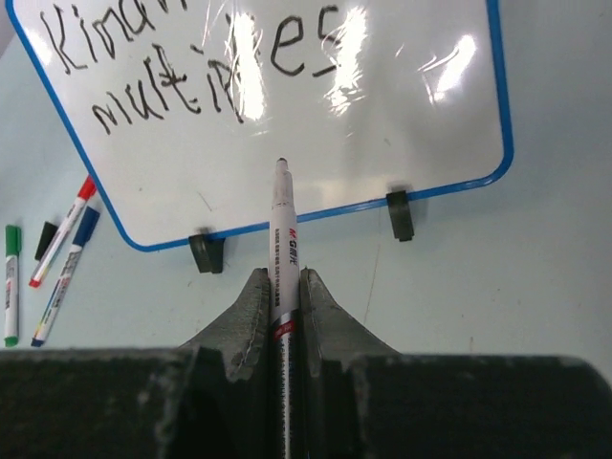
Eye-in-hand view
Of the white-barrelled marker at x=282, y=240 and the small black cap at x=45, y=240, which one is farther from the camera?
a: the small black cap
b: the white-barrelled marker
a
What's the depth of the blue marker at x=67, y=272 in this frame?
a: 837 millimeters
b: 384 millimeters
b
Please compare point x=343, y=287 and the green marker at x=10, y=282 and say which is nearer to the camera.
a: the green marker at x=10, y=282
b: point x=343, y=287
b
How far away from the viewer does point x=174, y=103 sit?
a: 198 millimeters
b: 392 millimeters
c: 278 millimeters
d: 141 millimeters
c
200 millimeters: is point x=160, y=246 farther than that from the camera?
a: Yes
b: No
a
